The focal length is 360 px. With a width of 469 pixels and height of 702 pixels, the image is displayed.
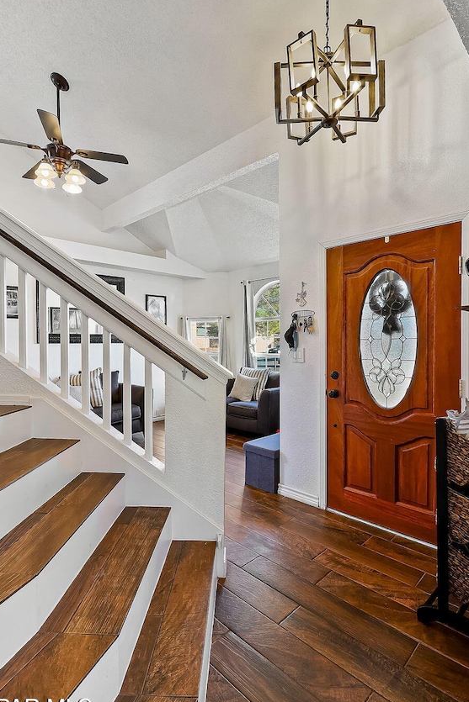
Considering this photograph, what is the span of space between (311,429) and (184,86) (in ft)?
10.5

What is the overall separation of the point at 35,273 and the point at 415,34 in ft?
9.10

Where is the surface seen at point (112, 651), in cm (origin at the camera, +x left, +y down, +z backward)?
(36, 89, -109)

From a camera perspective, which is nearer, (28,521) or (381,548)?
(28,521)

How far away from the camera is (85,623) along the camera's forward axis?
3.83ft

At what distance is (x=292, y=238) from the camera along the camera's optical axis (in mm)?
2993

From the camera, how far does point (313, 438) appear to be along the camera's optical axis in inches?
115

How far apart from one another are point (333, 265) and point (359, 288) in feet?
0.94

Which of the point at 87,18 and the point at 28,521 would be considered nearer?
the point at 28,521

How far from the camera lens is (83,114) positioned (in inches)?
153

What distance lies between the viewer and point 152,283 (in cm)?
643

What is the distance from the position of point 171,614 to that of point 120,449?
2.60 feet

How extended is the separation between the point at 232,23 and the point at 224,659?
12.3 feet

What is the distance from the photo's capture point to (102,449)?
75.8 inches

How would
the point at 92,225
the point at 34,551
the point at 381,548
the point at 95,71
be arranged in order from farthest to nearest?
the point at 92,225, the point at 95,71, the point at 381,548, the point at 34,551

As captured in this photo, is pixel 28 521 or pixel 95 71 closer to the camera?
pixel 28 521

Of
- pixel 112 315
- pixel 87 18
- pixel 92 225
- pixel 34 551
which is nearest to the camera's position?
pixel 34 551

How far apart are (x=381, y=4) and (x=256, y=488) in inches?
143

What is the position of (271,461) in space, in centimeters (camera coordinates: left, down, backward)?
(-32, 96, -318)

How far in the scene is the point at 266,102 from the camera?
3.02 meters

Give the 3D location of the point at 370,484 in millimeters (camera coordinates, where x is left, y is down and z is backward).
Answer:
(-980, 961, -2643)

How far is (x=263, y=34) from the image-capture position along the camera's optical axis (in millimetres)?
2547

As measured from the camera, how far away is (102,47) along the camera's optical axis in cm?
299
